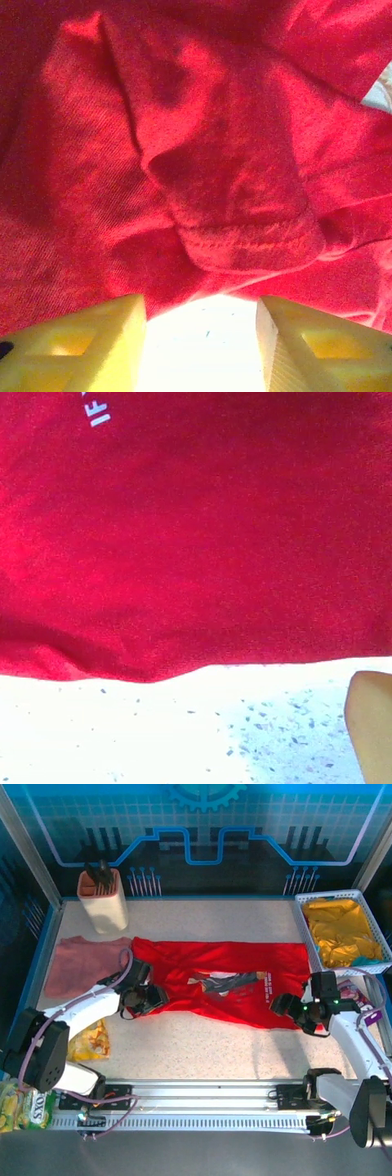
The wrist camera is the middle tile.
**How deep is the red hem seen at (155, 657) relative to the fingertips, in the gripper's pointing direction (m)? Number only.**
0.062

